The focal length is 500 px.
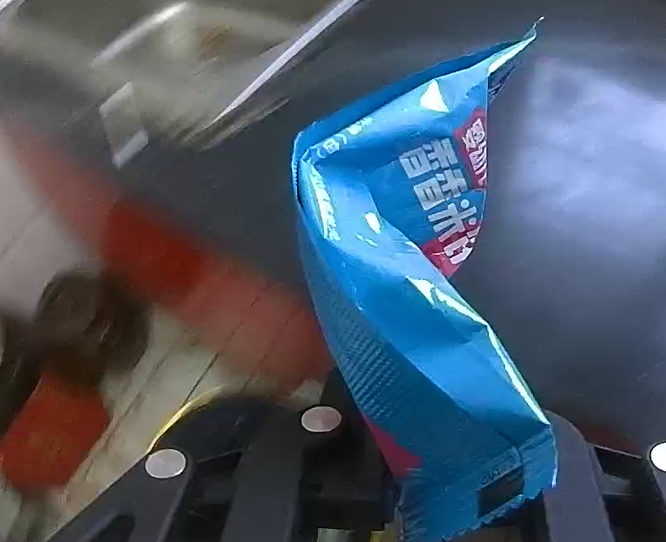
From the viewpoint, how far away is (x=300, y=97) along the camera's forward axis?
1.057ft

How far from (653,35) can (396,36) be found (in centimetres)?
23.4

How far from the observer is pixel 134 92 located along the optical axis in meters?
0.34

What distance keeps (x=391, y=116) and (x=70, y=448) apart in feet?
3.45

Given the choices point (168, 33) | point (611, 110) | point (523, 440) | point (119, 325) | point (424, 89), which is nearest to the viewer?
point (523, 440)

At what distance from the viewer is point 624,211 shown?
0.824ft

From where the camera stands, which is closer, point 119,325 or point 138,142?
point 138,142

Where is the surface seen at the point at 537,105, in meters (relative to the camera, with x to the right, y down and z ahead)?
(0.135, -0.109, 0.299)

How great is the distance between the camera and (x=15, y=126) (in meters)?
0.36

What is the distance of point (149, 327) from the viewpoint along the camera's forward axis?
3.631 feet

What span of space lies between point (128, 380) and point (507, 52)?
3.647 ft

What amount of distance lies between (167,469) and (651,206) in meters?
0.29

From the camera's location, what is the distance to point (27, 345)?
792 millimetres

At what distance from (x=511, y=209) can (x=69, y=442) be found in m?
0.97

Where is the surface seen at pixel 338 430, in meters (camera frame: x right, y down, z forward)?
(0.000, 0.027, 0.083)

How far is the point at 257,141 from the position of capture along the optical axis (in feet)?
1.00

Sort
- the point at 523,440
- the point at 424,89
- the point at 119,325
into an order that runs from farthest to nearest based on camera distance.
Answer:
1. the point at 119,325
2. the point at 424,89
3. the point at 523,440

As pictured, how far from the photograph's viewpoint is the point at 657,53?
0.32 m

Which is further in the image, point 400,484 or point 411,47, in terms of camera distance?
point 411,47

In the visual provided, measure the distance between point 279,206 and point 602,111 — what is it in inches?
8.82

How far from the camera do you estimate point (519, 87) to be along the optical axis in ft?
1.02

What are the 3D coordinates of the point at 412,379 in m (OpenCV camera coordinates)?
(0.011, 0.016, 0.072)

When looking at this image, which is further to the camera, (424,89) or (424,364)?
(424,89)
